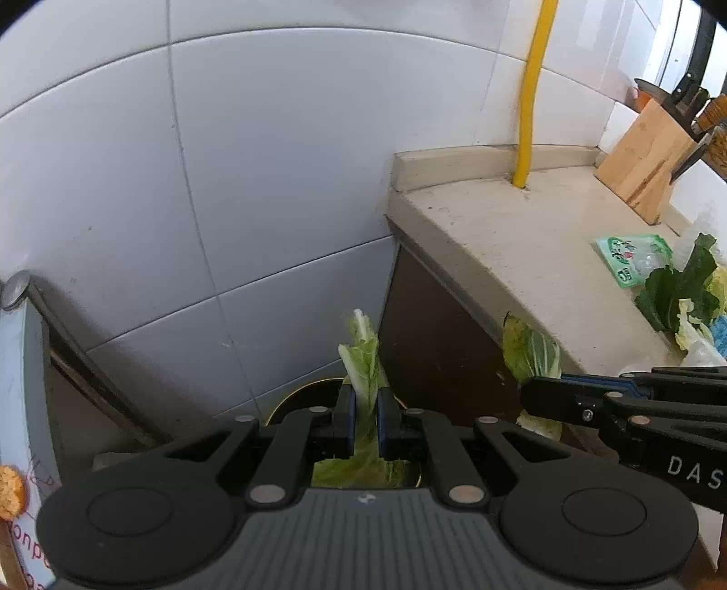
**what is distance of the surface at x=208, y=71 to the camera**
0.18 meters

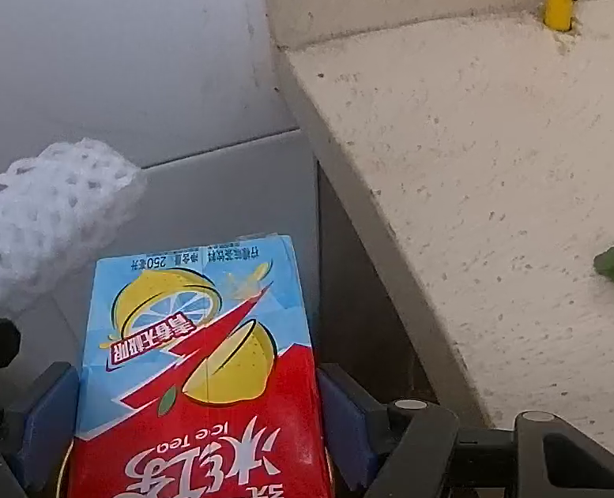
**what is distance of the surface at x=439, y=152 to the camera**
0.27 meters

